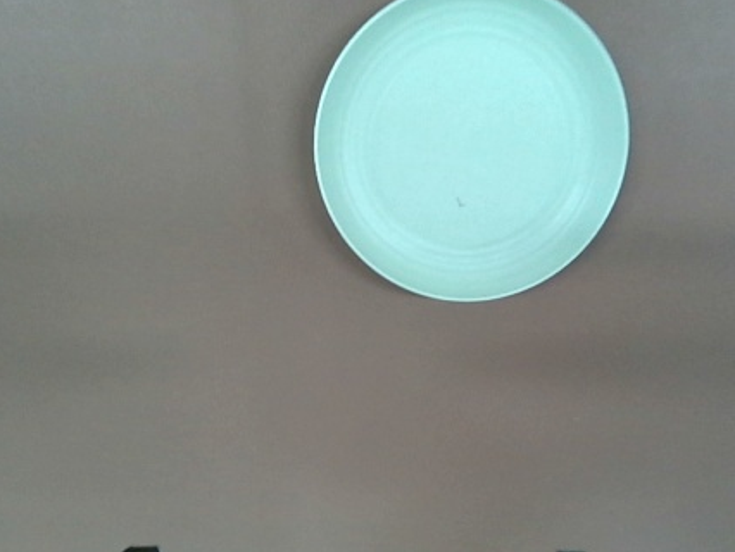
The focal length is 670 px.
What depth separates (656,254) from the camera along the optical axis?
51.7 cm

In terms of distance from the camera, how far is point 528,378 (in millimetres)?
549

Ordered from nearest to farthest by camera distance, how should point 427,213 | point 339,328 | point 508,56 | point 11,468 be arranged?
point 508,56
point 427,213
point 339,328
point 11,468

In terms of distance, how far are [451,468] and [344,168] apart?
0.900ft

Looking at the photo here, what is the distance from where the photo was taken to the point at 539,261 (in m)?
0.507

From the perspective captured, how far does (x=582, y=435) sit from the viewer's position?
22.06 inches

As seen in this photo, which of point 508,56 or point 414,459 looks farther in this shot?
point 414,459

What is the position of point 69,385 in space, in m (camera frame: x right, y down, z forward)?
(-0.249, 0.093, 0.569)

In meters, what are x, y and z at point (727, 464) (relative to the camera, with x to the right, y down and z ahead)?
(0.319, 0.167, 0.562)

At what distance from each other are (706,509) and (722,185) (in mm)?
294

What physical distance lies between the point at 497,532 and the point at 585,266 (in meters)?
0.257

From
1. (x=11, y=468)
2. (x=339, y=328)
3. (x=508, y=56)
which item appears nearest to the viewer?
(x=508, y=56)

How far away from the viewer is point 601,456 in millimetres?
565

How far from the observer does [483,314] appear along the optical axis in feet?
1.760

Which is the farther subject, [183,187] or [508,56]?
[183,187]

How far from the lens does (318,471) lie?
1.905 feet

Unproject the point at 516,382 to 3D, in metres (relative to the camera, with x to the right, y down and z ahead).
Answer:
(0.126, 0.089, 0.551)

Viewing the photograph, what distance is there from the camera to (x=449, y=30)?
1.564 feet

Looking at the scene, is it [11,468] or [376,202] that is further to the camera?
[11,468]

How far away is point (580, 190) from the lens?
1.627ft

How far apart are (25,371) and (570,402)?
45.9 centimetres

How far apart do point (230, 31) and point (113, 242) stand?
18.4 cm

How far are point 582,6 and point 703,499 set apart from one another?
0.432 meters
